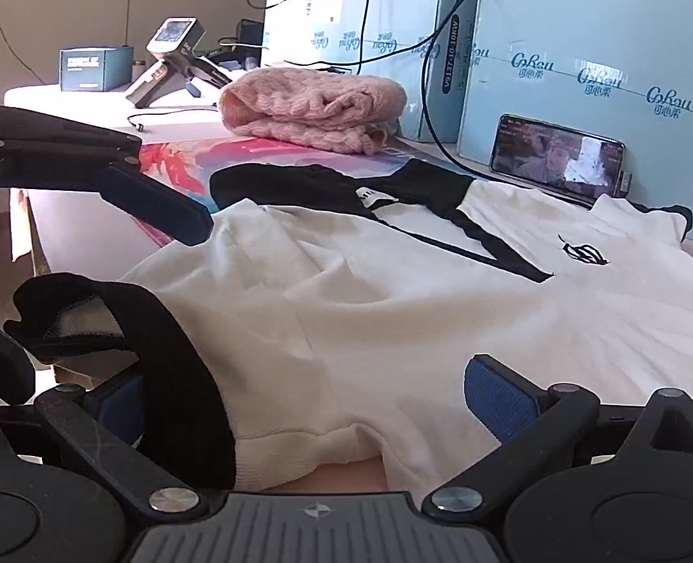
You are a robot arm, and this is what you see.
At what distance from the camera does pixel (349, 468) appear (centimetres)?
Roughly 14.3 cm.
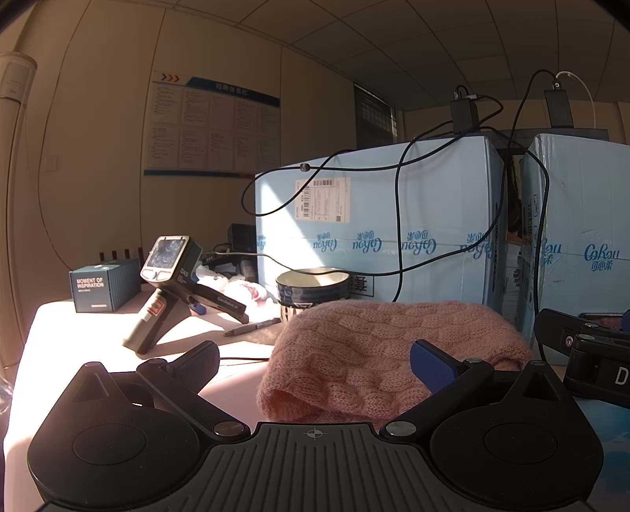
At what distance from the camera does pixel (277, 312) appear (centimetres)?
Roughly 50.6 cm.
